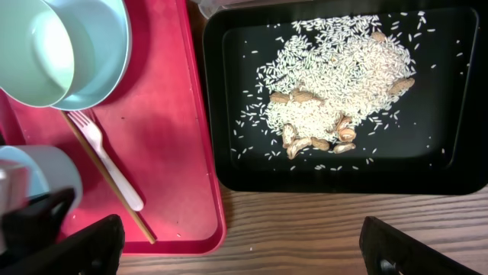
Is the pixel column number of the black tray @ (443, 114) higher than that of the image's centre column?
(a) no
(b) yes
b
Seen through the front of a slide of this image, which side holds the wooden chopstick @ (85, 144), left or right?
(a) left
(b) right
a
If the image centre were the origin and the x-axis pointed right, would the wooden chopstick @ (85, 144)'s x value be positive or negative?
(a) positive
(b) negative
b
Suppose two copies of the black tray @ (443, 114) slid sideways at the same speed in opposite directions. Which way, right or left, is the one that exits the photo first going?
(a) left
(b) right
b
